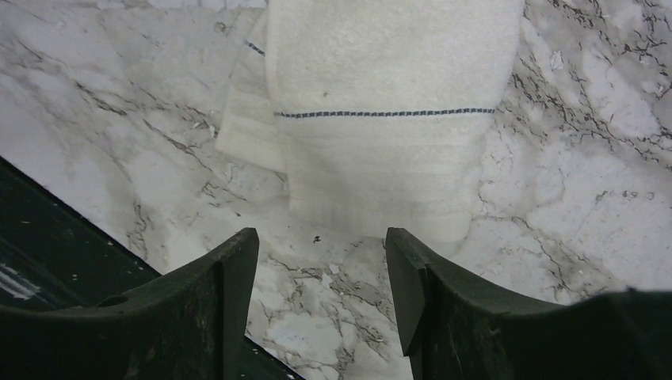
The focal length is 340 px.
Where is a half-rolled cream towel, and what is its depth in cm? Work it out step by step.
Position in the image: (388, 70)
Opposite edges: (277, 121), (491, 121)
Apparent size = 491 - 277 = 214 px
Physical size: about 11.7 cm
Depth = focal length * physical size / apparent size = 340 * 11.7 / 214 = 18.6 cm
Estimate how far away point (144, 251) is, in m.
0.226
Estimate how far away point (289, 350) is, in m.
0.255
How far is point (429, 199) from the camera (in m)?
0.187
